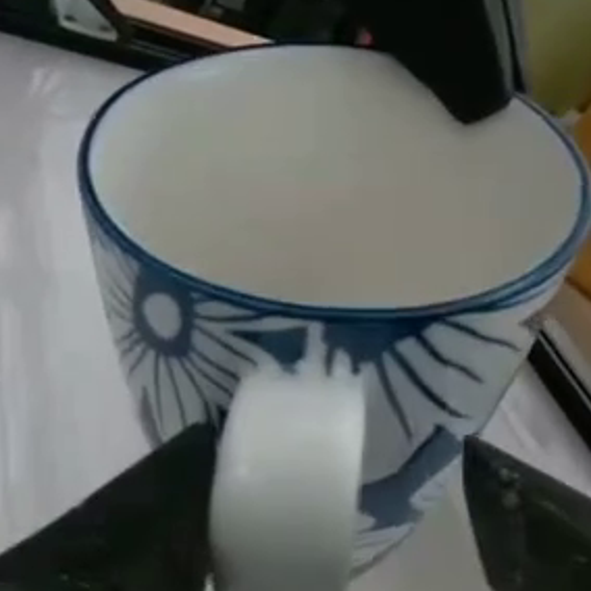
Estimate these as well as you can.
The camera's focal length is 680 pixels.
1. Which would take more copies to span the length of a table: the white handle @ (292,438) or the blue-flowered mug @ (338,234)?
the white handle
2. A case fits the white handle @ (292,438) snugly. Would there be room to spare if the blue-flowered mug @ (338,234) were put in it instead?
no
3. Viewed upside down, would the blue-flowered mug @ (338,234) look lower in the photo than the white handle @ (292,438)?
yes
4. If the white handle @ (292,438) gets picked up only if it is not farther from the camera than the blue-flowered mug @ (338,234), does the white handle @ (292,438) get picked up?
yes
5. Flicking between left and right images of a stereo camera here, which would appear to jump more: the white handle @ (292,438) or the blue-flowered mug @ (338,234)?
the white handle
